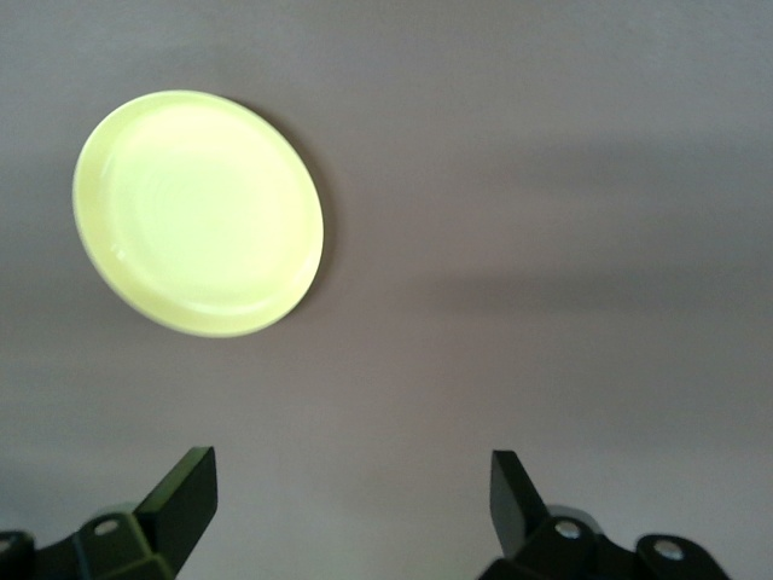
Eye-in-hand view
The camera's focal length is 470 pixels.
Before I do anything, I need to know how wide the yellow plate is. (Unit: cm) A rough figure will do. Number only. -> 19
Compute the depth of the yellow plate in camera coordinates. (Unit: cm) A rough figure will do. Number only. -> 36
